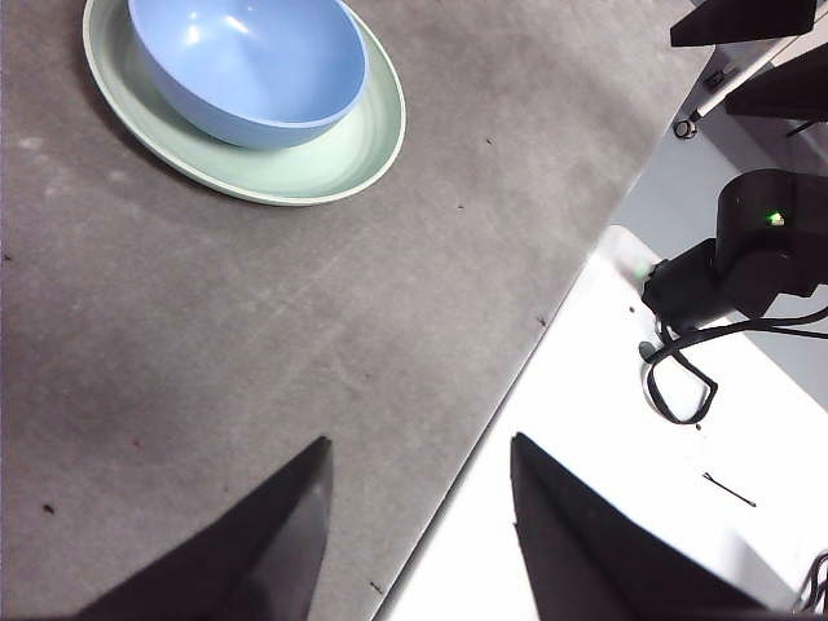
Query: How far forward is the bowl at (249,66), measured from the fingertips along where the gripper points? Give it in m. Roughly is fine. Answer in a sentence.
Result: The bowl at (249,66) lies ahead of the gripper tips, along the gripper axis, by 0.32 meters.
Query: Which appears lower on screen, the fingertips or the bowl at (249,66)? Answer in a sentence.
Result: The fingertips are lower in the frame.
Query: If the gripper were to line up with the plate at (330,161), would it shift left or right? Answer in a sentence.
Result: For alignment with the plate at (330,161), the direction of travel is left.
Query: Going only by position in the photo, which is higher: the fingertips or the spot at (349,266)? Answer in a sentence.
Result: In the photo, the spot at (349,266) appears higher than the fingertips.
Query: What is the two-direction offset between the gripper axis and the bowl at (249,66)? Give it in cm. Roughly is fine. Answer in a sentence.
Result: The alignment correction needed for the bowl at (249,66) in the gripper's own frame is 12 centimeters left and 9 centimeters up.
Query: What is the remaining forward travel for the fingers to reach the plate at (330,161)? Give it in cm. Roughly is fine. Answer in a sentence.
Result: Moving straight along its axis, the tool tip reaches the level of the plate at (330,161) after 31 centimeters.
